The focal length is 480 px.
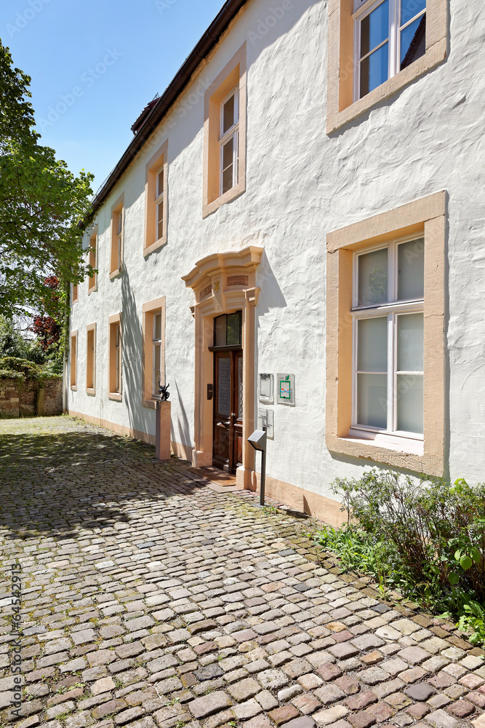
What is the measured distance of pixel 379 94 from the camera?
4.52 meters

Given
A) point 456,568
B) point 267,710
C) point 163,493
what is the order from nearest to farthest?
point 267,710, point 456,568, point 163,493

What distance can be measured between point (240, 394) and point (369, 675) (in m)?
5.01

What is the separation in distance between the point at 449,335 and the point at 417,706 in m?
2.49

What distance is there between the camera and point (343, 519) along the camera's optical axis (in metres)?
4.88

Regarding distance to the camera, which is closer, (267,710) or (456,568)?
(267,710)

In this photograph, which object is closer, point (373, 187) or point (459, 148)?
point (459, 148)

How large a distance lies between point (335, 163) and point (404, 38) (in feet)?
4.03

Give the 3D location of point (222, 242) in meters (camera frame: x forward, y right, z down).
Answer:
(7.64, -0.32, -1.94)

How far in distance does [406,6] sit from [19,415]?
19459mm

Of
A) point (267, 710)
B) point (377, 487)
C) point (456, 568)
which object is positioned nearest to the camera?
point (267, 710)

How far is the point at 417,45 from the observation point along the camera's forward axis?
4.42m

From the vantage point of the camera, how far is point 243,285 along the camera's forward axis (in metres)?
6.87

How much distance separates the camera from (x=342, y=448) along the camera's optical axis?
4863 mm

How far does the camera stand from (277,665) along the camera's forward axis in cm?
278

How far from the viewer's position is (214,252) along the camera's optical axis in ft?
25.1

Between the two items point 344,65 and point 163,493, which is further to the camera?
point 163,493

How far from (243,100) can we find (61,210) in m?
6.21

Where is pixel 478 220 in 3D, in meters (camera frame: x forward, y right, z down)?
(3.56, 1.75, -1.06)

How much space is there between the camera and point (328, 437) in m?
5.09

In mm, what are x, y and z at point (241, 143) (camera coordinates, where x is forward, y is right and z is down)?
(7070, -11, -3237)

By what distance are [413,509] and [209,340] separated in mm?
5309

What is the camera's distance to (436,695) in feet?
8.25
